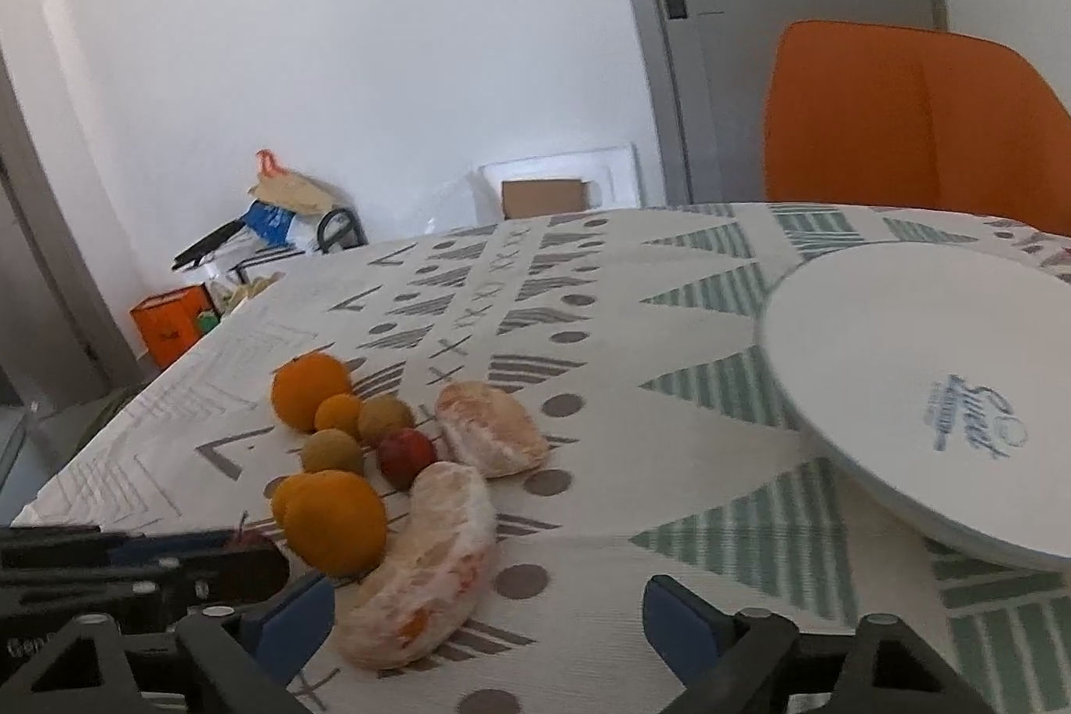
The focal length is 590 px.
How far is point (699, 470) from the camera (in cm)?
20.8
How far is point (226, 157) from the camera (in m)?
1.818
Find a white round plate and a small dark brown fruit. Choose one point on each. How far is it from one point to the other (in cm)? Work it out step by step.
White round plate: at (941, 371), depth ≈ 20.4 cm
Small dark brown fruit: at (406, 451), depth ≈ 23.8 cm
Difference in the image plane ≈ 24.0 cm
Depth difference = 23.8 - 20.4 = 3.4 cm
Total distance = √(difference in the image plane² + depth difference²) = √(24.0² + 3.4²) = 24.2 cm
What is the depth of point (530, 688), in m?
0.161
